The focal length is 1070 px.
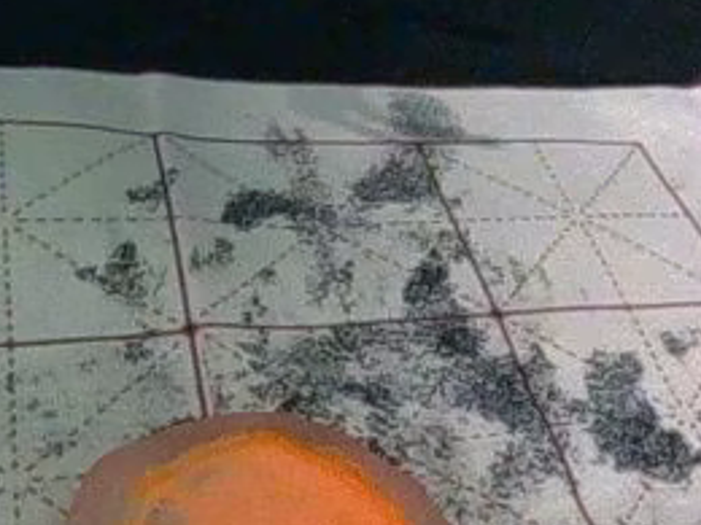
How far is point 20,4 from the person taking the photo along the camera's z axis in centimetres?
45.6

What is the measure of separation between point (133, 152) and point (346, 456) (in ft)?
0.53

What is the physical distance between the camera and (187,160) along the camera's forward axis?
394 mm

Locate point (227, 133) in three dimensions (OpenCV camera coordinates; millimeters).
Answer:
(-43, -46, 410)

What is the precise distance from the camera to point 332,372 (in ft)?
1.06

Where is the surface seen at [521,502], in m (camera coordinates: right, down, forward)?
(0.048, 0.067, 0.291)

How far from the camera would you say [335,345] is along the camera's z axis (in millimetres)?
332

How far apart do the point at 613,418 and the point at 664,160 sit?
0.16 metres

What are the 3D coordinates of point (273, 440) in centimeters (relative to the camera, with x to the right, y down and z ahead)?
(-2.0, 4.7, 28.0)

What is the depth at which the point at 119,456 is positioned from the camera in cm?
27.4

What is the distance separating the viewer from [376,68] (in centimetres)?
46.2

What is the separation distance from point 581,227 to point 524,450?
0.12 metres

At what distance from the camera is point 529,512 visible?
288mm

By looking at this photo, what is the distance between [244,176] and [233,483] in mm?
149

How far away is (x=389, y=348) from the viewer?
33.4 centimetres

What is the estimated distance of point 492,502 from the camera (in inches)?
11.43

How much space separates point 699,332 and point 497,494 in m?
0.11
